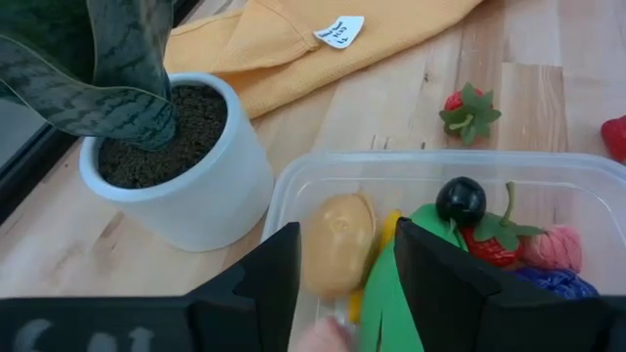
Q1. is it lined up with the tan potato located at x=336, y=242 within 0.66 in or not
A1. no

